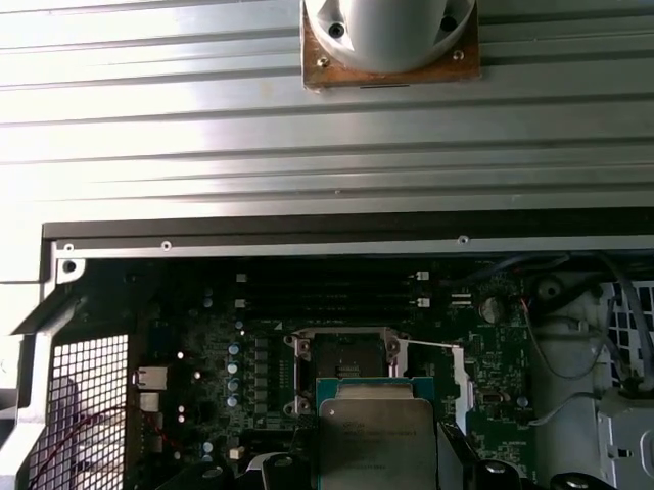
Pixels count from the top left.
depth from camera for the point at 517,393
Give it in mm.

311 mm

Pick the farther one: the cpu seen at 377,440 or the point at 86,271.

the point at 86,271

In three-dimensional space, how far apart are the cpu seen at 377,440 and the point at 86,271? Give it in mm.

161 mm

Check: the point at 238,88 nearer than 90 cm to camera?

yes

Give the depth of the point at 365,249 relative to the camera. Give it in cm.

18.4 cm

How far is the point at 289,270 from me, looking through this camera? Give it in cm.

33.6 cm

